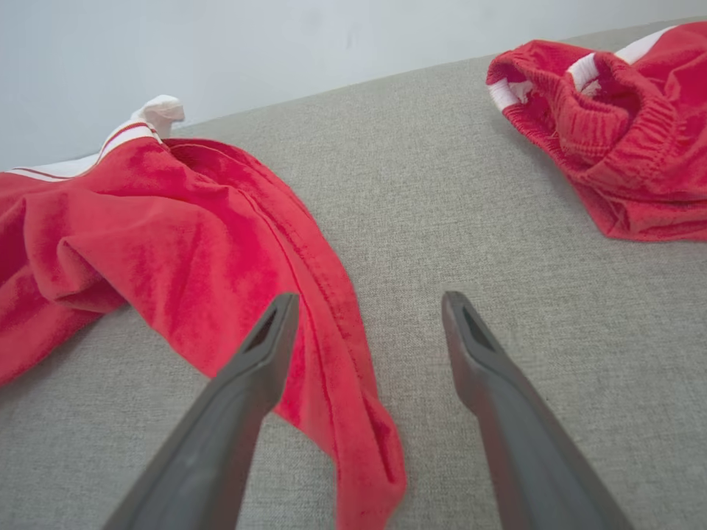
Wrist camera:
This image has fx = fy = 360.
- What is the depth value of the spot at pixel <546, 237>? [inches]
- Approximately 6.5 in.
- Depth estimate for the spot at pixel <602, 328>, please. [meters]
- Approximately 0.136 m.
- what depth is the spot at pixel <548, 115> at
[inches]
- Approximately 7.4 in.
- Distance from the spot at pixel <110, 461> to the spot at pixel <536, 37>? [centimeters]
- Approximately 59.1 cm.
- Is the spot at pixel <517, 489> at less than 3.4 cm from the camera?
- Nope.
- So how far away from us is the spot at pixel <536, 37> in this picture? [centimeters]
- Approximately 44.9 cm.
